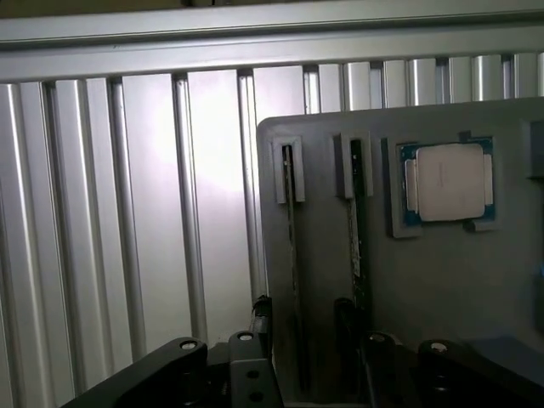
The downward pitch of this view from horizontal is 87°.
